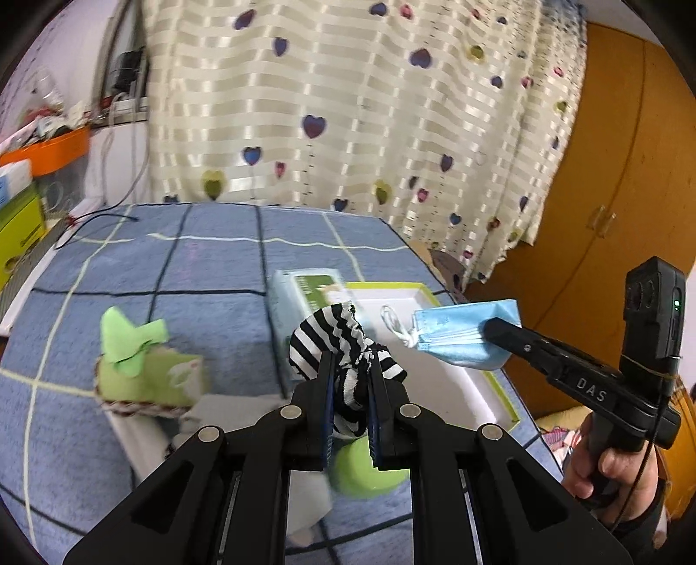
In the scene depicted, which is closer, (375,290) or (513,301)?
(513,301)

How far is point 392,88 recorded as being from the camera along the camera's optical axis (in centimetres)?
53.9

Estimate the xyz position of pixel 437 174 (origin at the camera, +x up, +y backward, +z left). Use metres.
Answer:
(0.397, -0.804, -0.310)

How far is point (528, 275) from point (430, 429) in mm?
1106

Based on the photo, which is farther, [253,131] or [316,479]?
[253,131]

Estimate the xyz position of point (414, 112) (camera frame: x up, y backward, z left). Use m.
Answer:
(0.481, -0.585, -0.184)

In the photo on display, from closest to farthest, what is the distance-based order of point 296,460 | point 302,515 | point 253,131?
1. point 296,460
2. point 302,515
3. point 253,131

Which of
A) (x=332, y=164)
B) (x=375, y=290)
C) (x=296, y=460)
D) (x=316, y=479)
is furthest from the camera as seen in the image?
(x=332, y=164)

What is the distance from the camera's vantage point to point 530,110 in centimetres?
60.9

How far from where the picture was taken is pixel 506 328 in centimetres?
16.7

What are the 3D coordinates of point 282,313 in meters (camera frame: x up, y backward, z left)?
(-0.025, -0.302, 0.073)

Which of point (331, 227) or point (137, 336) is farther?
point (331, 227)

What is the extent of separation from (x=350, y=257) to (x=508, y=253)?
0.826 meters

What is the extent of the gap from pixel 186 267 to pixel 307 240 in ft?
0.801

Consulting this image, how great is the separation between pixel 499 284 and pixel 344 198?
2.535 ft

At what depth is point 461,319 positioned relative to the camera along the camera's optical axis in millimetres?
189

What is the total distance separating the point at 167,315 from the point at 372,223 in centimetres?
52.8

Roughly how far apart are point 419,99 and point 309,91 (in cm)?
28.8

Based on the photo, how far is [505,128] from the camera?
0.642m

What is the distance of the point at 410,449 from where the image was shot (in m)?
0.065

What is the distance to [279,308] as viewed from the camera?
0.310 m

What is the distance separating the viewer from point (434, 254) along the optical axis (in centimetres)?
100.6

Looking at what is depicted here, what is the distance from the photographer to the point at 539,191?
77.0 cm
